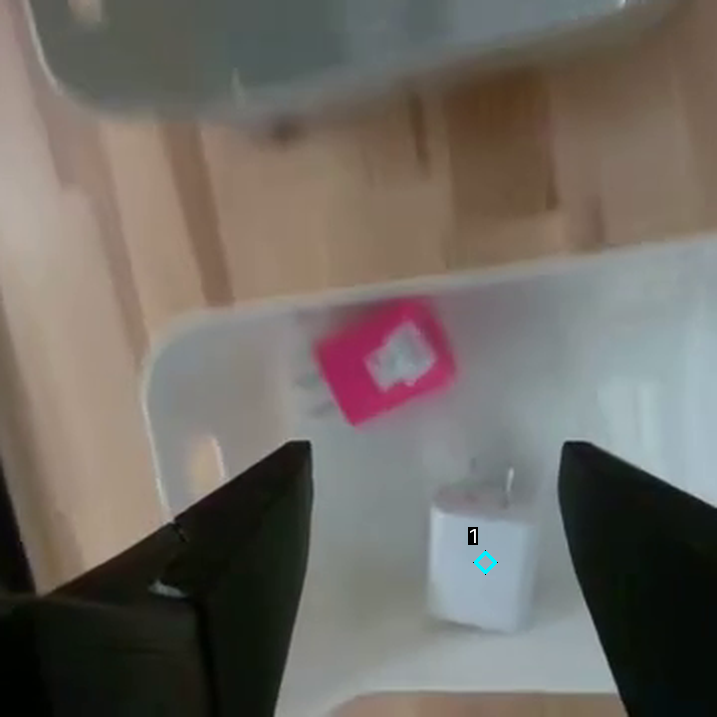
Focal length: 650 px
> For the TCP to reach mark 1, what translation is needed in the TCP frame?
right 23 millimetres, down 89 millimetres, forward 95 millimetres
